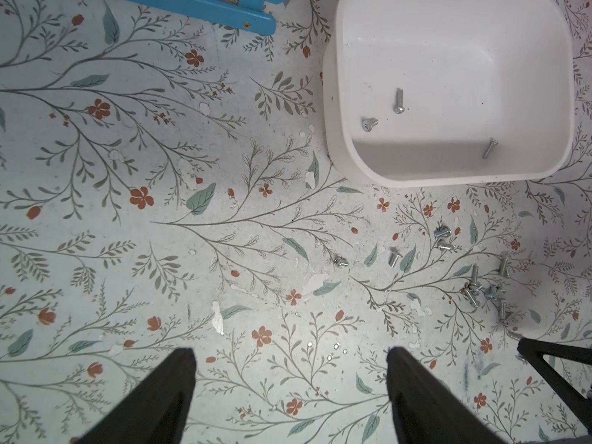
How far does the camera sit from the white storage box at column 437, row 58?
A) 5 inches
B) 24 inches
C) 2 inches
D) 11 inches

D

How far away from the viewer does the spot at column 312, row 68 sit?
A) 17 inches
B) 10 inches

B

Estimate the distance between the camera and the spot at column 147, row 183.
A) 4 inches
B) 9 inches
C) 3 inches
D) 6 inches

B

Could you estimate how far the spot at column 302, row 286 is from the camera?
A) 16 inches
B) 43 inches
C) 27 inches
D) 10 inches

D

The spot at column 505, row 301 — depth?
A) 19 inches
B) 12 inches

B

Please estimate how far the white storage box at column 437, row 58 lies from the spot at column 505, row 301.
A) 21 inches
B) 6 inches
C) 11 inches
D) 40 inches

C

Estimate the camera's range to the spot at column 270, row 74.
A) 10 inches
B) 18 inches

A

